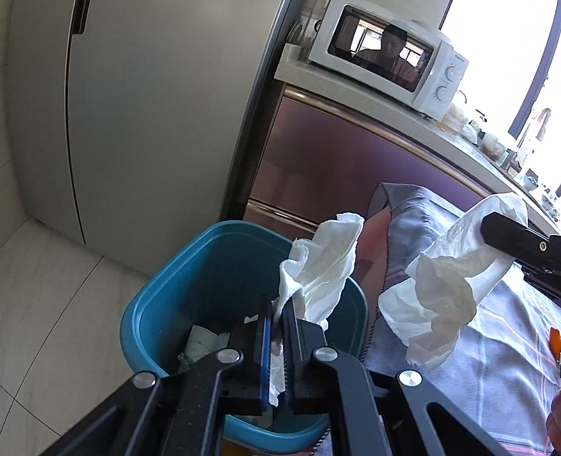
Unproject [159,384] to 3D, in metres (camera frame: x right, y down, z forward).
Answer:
(-0.036, 0.046, 0.065)

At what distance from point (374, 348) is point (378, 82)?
0.72 meters

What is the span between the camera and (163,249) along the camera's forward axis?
0.79 m

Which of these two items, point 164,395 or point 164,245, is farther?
point 164,245

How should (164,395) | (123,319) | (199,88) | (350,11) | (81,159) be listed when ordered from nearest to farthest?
(164,395) → (123,319) → (199,88) → (350,11) → (81,159)

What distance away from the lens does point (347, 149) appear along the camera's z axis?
0.61m

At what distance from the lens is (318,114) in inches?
22.62

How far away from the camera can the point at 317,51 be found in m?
0.65

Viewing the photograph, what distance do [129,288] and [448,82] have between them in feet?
4.17

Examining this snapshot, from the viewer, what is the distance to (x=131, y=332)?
172mm

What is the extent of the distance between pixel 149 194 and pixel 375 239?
57.5 cm

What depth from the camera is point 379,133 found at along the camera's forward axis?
0.57m

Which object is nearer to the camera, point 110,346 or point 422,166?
point 422,166

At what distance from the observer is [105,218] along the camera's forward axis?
29.85 inches

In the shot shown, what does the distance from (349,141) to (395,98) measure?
0.26 metres

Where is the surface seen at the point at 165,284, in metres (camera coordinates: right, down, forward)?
(-0.105, 0.051, 0.230)

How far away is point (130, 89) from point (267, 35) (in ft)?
1.09

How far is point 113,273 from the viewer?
877 mm

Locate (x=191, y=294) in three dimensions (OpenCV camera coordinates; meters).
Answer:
(-0.105, 0.078, 0.300)

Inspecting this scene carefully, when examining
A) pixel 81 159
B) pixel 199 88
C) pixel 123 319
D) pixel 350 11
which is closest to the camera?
pixel 123 319

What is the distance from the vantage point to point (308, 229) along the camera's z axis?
2.537ft
